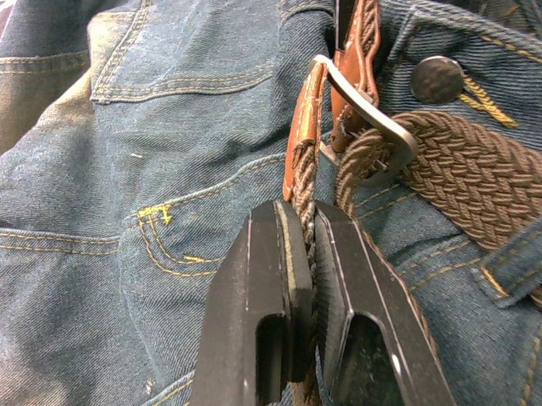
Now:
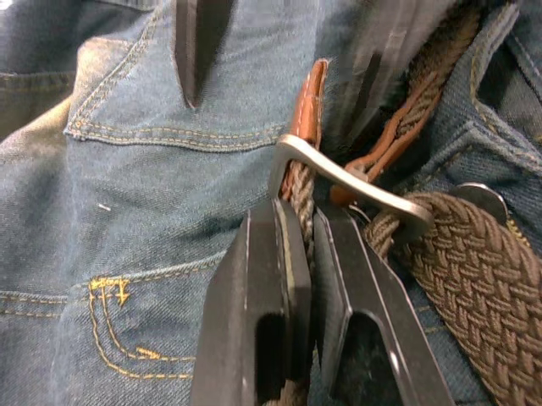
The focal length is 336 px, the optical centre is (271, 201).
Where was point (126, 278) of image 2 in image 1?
[167, 204]
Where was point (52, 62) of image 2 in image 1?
[66, 42]
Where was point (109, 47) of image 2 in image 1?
[114, 20]
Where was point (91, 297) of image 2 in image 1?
[141, 223]
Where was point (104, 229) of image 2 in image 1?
[139, 174]
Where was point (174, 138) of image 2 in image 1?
[188, 86]
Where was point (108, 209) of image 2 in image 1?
[140, 156]
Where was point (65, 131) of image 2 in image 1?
[91, 98]
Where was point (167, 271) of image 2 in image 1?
[200, 192]
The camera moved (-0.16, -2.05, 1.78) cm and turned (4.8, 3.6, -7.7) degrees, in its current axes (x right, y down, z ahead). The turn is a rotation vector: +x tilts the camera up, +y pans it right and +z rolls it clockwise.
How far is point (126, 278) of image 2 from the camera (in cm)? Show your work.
Match in image 1: (167, 204)
Lens distortion: small
Corrected for the turn = (167, 204) rotated by (-4.8, -3.6, 7.7) degrees = (142, 217)
Shift in y = 217 - 278 = -61 px
Pixels from centre = 217 - 201 = 16 px
Depth = (focal length * move down - pixels from centre * move ahead) / shift = (336 * (-2.05) - 16 * 1.78) / (-61) = (-688.8 - 28.48) / (-61) = -717.28 / (-61) = 11.8 cm
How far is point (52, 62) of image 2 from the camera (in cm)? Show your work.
Match in image 1: (66, 42)
Lens distortion: small
Corrected for the turn = (66, 42) rotated by (-4.8, -3.6, 7.7) degrees = (66, 43)
Shift in y = 43 - 62 = -19 px
Pixels from centre = 43 - 201 = -158 px
Depth = (focal length * move down - pixels from centre * move ahead) / shift = (336 * (-2.05) - (-158) * 1.78) / (-19) = (-688.8 - (-281.24)) / (-19) = -407.56 / (-19) = 21.5 cm
